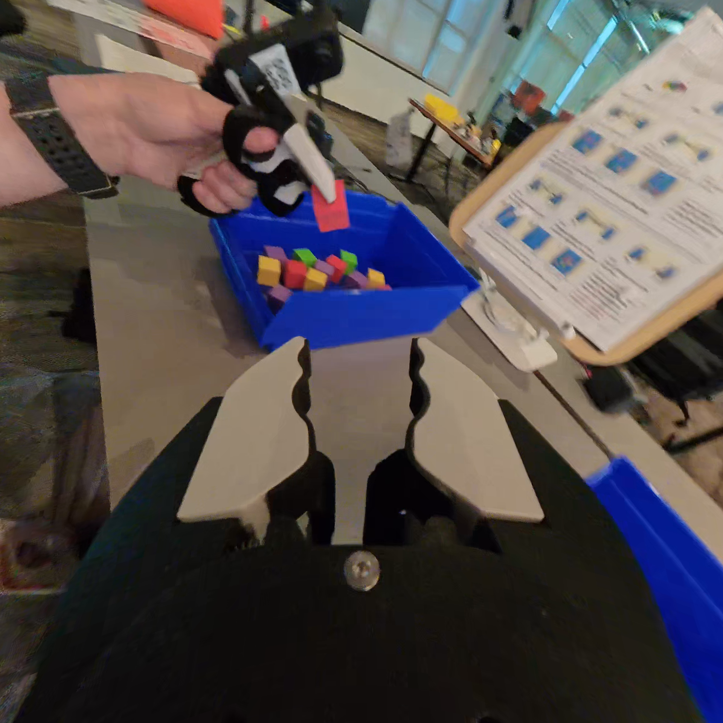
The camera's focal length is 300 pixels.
Query: Has the blue bin at pixel (352,321) got more than 80 centimeters of space between it and the camera? Return a boolean.
Result: false
Query: Has the grey table at pixel (156,273) got more than 20 centimeters of space between it and the camera? Return a boolean.
Result: true
Query: Has the dark wristband at pixel (58,141) got more than 10 centimeters of space between it and the camera? Return a boolean.
Result: true
Query: Has the wooden clipboard at pixel (630,350) got more than 20 centimeters of space between it and the camera? Return a boolean.
Result: true
Query: Has the white stand at pixel (520,344) got more than 28 centimeters of space between it and the camera? Return a boolean.
Result: true
Query: Has the spot at pixel (528,604) got more than 7 centimeters of space between it and the camera? Return a boolean.
Result: false
